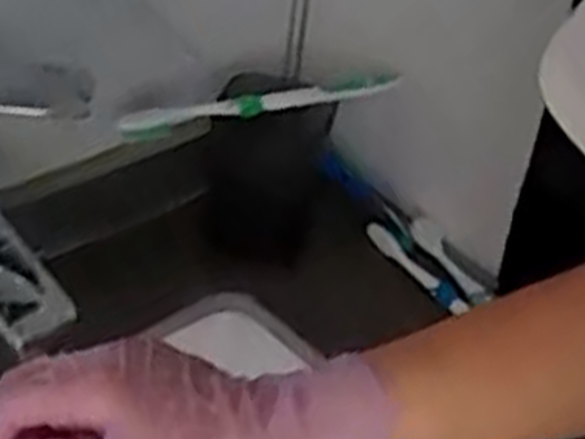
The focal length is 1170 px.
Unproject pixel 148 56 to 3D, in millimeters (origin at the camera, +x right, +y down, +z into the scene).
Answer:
(-88, -99, 713)

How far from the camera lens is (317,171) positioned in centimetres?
74.3

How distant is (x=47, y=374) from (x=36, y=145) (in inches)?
10.81

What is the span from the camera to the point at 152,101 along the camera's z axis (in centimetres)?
72.6

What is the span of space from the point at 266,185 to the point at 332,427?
31.4 cm

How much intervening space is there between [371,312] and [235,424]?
14.38 inches

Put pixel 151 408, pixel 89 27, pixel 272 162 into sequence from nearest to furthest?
pixel 151 408 < pixel 89 27 < pixel 272 162

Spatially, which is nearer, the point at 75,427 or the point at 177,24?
the point at 75,427

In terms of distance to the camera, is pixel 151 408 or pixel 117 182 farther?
pixel 117 182

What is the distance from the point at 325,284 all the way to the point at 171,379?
1.075ft

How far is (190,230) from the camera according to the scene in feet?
2.41

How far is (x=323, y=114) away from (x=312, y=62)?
75 millimetres

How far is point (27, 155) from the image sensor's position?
691 mm

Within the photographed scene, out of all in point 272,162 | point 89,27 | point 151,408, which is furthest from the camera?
point 272,162

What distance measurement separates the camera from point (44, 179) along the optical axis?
690 mm

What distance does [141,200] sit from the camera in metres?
0.73

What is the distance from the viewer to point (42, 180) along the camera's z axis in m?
0.69

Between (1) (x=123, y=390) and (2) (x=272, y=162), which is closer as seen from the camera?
(1) (x=123, y=390)

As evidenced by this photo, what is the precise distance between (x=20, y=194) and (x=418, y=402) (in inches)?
12.64

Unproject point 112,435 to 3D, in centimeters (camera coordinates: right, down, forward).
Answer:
(-6.6, 7.9, 42.9)

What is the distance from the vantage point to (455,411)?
446mm

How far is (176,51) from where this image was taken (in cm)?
72.7

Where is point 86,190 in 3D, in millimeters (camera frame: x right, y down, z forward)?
(-123, -18, 701)
